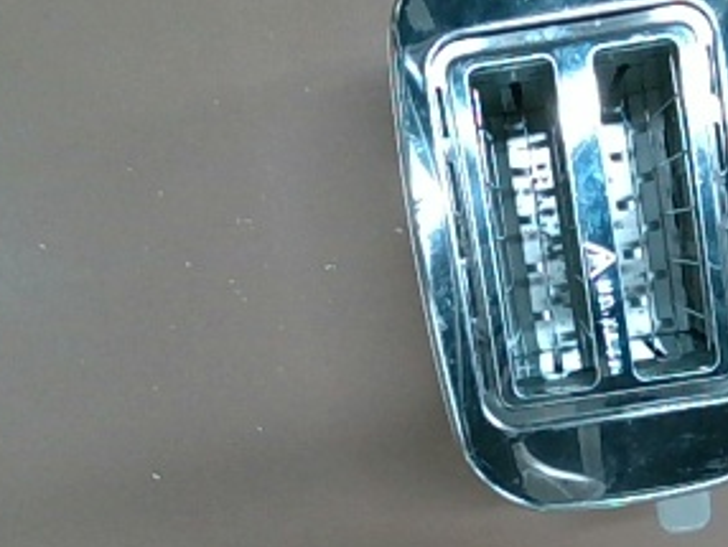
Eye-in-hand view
Q1. What's the camera's distance to the point at (596, 410)? (Unit: meters) A rough figure will do.
A1. roughly 0.41 metres

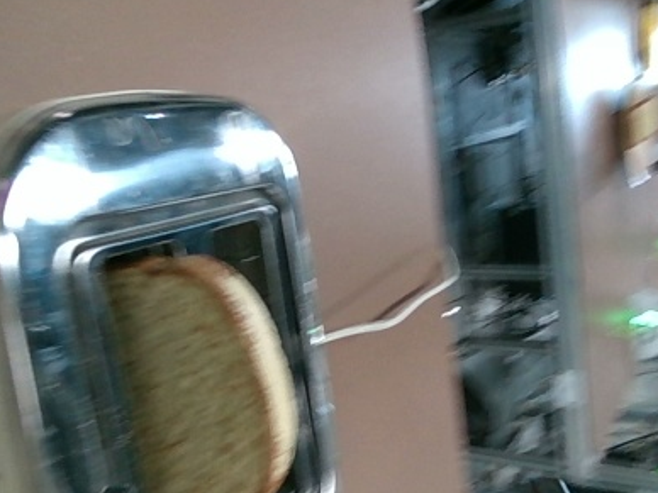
Q2. What's the camera's distance to the point at (365, 170)? (Unit: meters) A rough figure will do.
A2. roughly 0.70 metres

